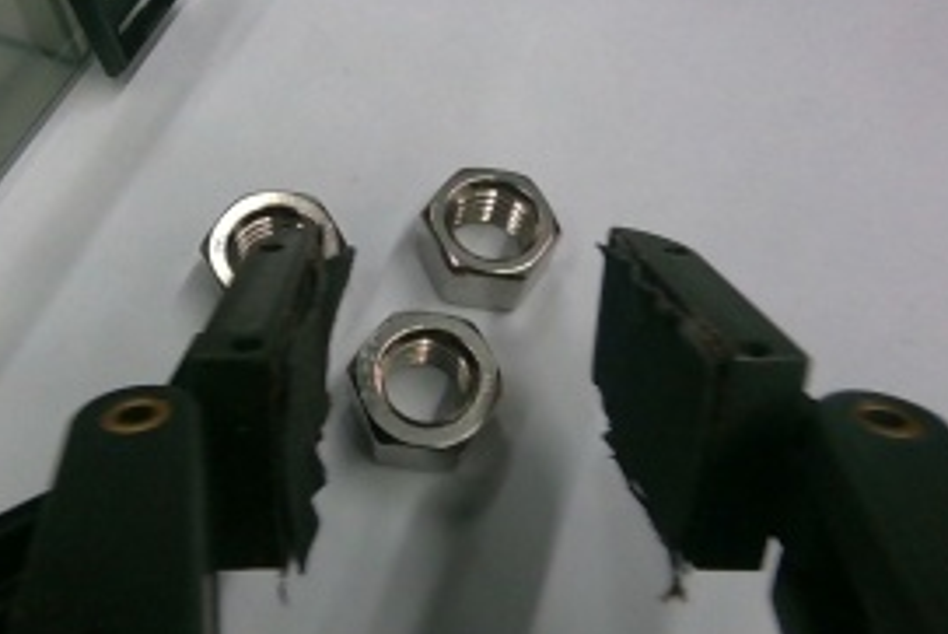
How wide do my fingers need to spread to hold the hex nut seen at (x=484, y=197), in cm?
2.4 cm
